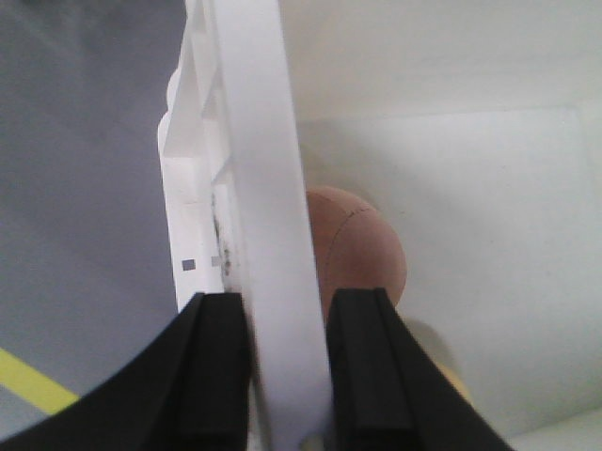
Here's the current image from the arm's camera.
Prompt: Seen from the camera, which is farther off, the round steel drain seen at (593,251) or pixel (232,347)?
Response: not in this picture

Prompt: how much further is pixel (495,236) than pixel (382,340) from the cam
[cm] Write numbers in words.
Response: thirty-one centimetres

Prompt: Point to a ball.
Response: (362,248)

